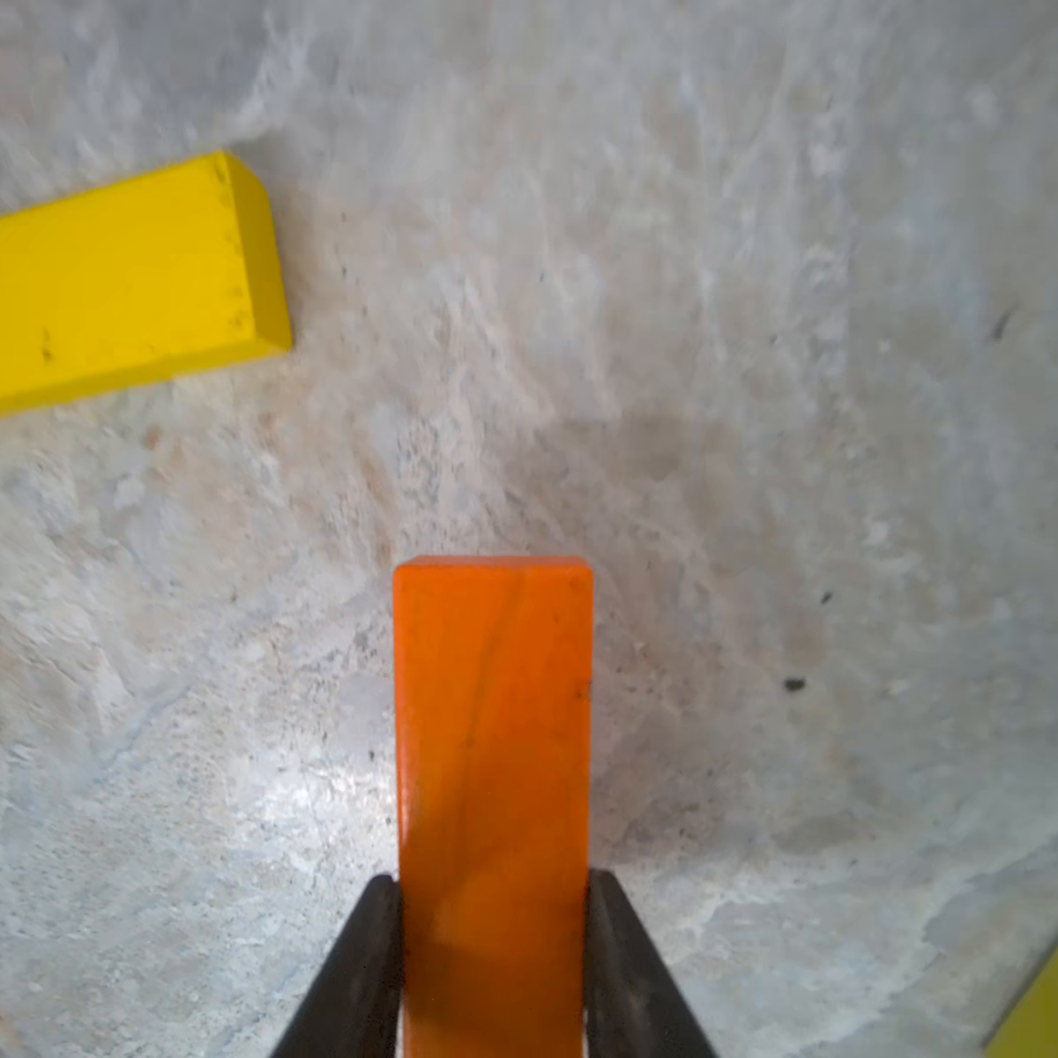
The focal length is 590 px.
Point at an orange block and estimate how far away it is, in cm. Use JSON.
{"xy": [458, 743], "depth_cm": 8.1}
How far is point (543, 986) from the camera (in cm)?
8.4
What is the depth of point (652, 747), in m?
0.118
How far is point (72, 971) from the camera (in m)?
0.152
